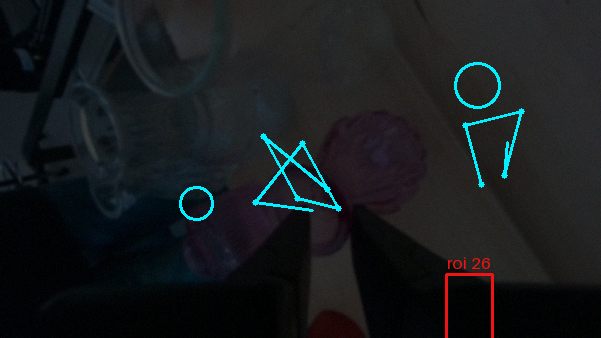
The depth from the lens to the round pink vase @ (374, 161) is 13.1 cm.
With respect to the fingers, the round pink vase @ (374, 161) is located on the right.
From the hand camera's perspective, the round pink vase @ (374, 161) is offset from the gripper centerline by 1.2 cm up.
